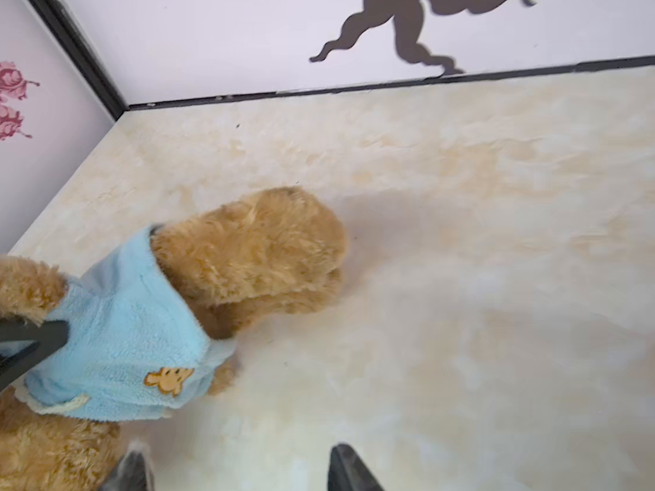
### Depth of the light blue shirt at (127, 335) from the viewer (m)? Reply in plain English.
I'd estimate 0.208m.

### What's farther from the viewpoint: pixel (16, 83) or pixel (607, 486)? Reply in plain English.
My answer is pixel (16, 83).

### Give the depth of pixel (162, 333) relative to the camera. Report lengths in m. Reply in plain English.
I'd say 0.216m.

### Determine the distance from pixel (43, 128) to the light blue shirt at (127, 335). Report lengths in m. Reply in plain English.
I get 0.654m.

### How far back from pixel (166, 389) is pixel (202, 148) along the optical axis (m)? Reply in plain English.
0.342m behind.

